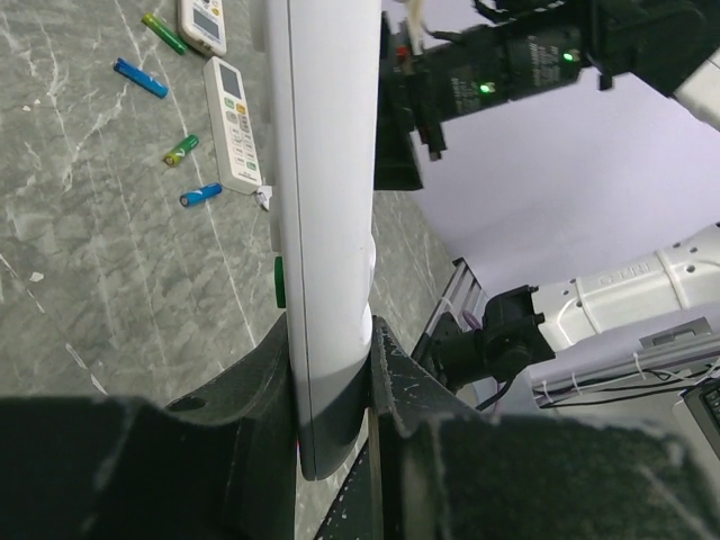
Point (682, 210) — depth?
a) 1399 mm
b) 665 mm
b
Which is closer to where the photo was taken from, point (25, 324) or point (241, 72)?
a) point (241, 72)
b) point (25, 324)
b
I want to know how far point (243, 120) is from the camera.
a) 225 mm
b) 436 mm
b
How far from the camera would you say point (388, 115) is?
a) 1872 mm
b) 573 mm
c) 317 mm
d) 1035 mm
c
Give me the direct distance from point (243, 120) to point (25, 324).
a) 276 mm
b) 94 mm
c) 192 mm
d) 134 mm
a
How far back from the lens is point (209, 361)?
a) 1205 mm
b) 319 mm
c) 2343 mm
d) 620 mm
b
